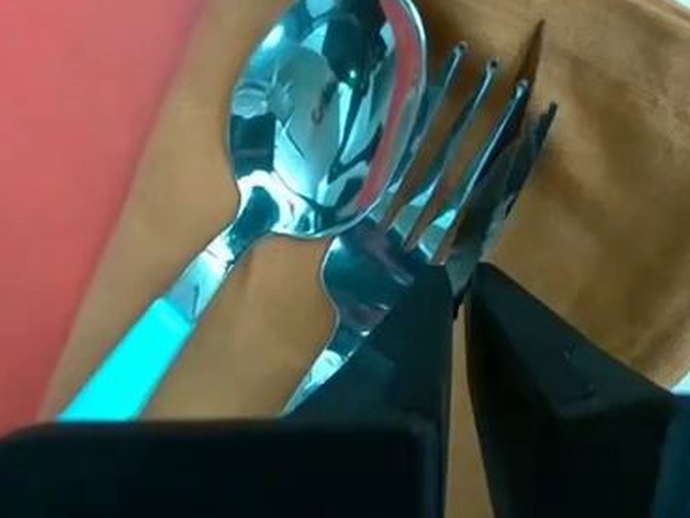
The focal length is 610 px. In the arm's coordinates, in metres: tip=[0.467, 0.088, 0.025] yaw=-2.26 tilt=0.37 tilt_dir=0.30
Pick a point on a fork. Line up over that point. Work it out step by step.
Fork: pixel (366, 269)
Going straight down, the gripper lands at: (474, 255)
Gap right in the image ~ -0.020 m
Gap up in the image ~ -0.002 m
Image right, in the arm's axes = (cos(yaw), sin(yaw)) = (cos(-2.26), sin(-2.26)) = (-0.636, -0.772)
Image up, in the arm's axes = (-sin(yaw), cos(yaw)) = (0.772, -0.636)
Move = gap right * image right + gap up * image up = -0.020 * (-0.636, -0.772) + (-0.002) * (0.772, -0.636) = (0.011, 0.017) m
Target = tip + move = (0.467, 0.088) + (0.011, 0.017) = (0.478, 0.105) m
Length of the move = sqrt(0.011**2 + 0.017**2) = 0.02025 m
Lined up to begin with (within 0.02 m)? 0.02025 >= 0.02, so no
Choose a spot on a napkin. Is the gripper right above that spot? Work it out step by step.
Napkin: pixel (683, 127)
Going straight down, the gripper lands at: (474, 255)
Gap right in the image ~ 0.037 m
Gap up in the image ~ 0.029 m
Image right, in the arm's axes = (cos(yaw), sin(yaw)) = (cos(-2.26), sin(-2.26)) = (-0.636, -0.772)
Image up, in the arm's axes = (-sin(yaw), cos(yaw)) = (0.772, -0.636)
Move = gap right * image right + gap up * image up = 0.037 * (-0.636, -0.772) + 0.029 * (0.772, -0.636) = (-0.001, -0.047) m
Target = tip + move = (0.467, 0.088) + (-0.001, -0.047) = (0.466, 0.041) m
Length of the move = sqrt((-0.001)**2 + (-0.047)**2) = 0.047 m
Lined up (within 0.02 m)? 0.047 >= 0.02, so no
